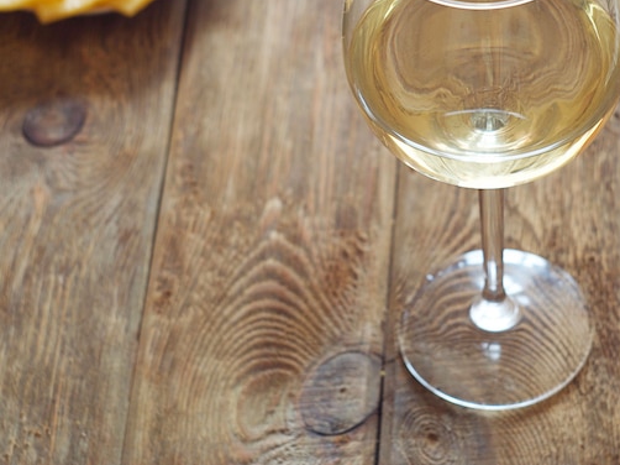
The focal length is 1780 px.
1. Let me know the depth of the glass rim. A rough figure will do.
53 centimeters.
2. What's the depth to the glass base? A rough figure will do.
Roughly 68 centimeters.
3. Estimate the camera's range to the wine glass seen at (487, 93). A rough figure will do.
I'd say 57 centimeters.
4. I need the actual distance from the white wine seen at (485, 73) to the glass base seen at (495, 351), not the on-screen one. A rough figure will do.
Roughly 15 centimeters in a straight line.
